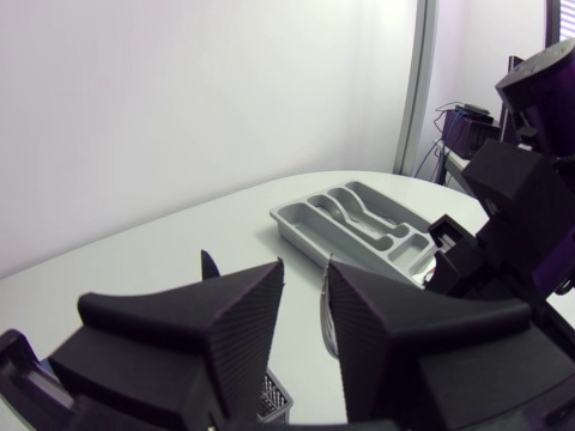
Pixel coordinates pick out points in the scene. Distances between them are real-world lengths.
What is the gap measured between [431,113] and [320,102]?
38.08 inches

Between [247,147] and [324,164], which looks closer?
[247,147]

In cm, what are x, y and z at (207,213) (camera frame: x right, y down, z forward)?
(-20.2, -0.3, 66.7)

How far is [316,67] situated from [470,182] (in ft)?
2.560

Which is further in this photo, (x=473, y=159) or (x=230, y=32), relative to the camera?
(x=230, y=32)

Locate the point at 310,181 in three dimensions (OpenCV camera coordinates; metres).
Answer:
(0.072, -0.106, 0.833)

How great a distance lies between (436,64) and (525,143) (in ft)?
5.309

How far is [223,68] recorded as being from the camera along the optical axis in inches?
22.83

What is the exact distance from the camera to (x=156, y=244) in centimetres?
55.6

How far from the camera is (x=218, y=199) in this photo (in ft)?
2.383

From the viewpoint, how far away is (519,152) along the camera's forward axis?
8.0 cm

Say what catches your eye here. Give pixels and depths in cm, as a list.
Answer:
- organizer (356, 222): 64.0 cm

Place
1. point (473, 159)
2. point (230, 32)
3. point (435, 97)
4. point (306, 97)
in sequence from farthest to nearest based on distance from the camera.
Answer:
point (435, 97) → point (306, 97) → point (230, 32) → point (473, 159)

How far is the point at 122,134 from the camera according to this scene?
0.503 m

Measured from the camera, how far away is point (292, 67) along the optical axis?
2.296 ft

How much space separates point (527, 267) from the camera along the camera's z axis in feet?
0.289

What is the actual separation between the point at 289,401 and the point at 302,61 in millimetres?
802

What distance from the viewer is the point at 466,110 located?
1038mm
